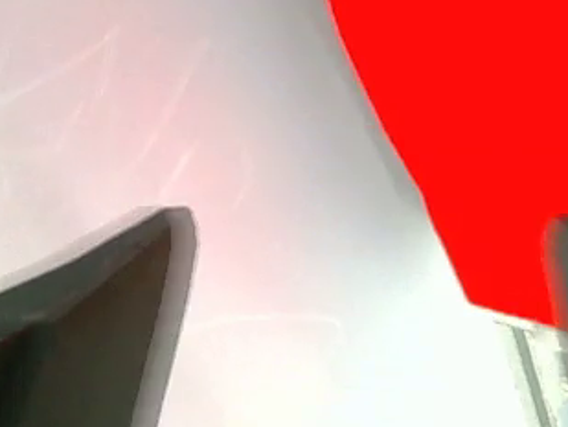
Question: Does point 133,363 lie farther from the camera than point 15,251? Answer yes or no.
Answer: No.

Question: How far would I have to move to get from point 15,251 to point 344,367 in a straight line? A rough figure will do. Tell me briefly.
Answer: It's about 0.18 meters.

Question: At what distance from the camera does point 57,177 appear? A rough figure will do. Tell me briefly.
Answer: I'd say 0.23 meters.

